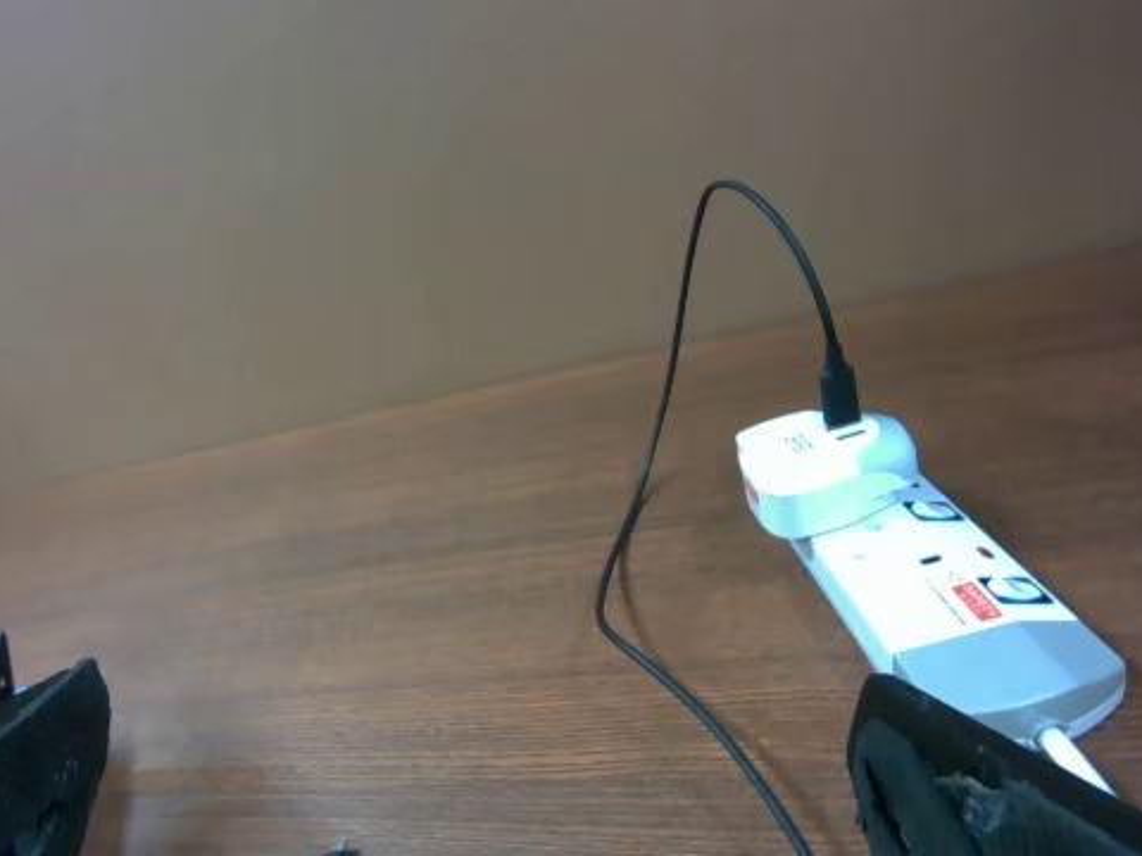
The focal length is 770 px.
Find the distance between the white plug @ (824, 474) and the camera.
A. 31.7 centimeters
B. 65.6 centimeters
A
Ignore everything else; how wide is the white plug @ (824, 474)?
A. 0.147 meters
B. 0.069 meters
B
